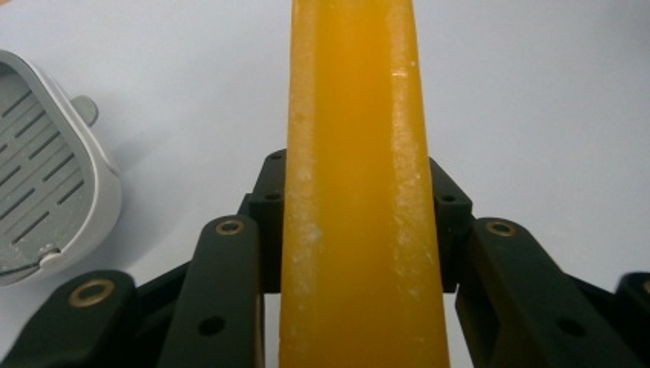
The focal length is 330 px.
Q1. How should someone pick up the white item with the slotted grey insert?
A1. Lift it by its rim and keep it level so the insert stays in place.

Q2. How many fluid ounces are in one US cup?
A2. 8 fluid ounces

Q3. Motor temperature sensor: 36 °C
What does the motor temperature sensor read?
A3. 36 °C

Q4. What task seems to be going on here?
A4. The gripper seems to be picking up or moving a long yellow-orange bar.

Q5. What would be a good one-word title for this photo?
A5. Grip

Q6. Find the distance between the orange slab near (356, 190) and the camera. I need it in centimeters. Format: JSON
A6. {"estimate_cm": 7.4}

